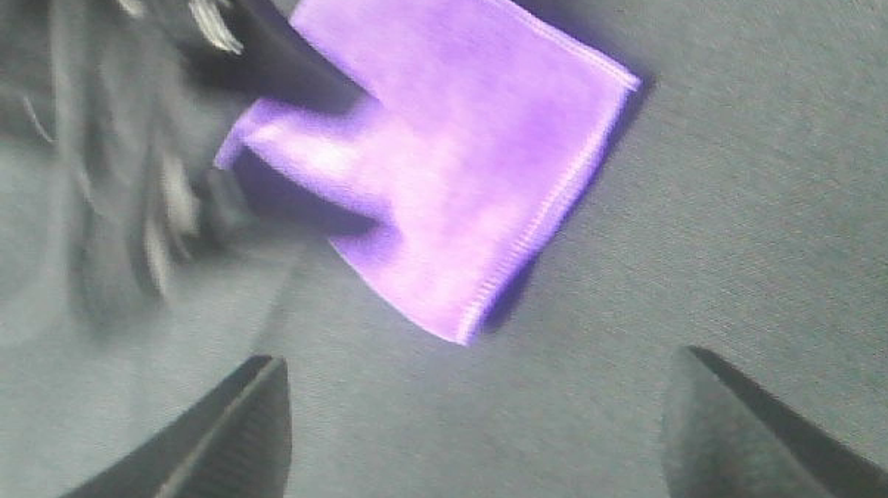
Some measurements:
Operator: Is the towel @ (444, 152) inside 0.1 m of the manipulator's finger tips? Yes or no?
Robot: No.
